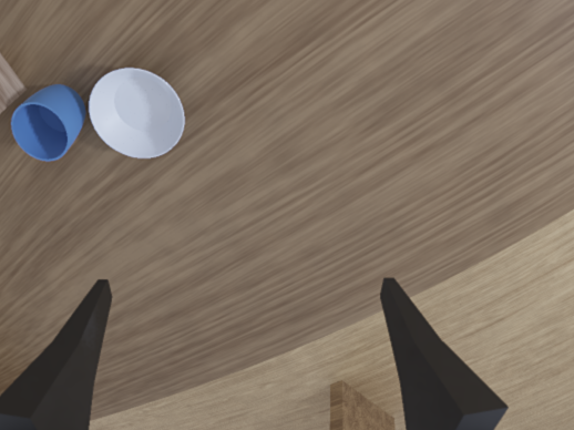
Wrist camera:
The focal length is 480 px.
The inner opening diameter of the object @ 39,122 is 6.2 cm.
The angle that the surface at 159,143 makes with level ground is 52°.
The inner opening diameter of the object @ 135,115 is 9.5 cm.
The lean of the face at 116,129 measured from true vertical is 42°.
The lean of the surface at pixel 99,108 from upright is 37°.
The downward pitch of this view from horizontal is 51°.
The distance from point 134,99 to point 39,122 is 11.5 cm.
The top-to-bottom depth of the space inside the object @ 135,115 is 2.2 cm.
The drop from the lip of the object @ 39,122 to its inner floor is 4.9 cm.
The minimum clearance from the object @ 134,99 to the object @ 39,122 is 1.3 cm.
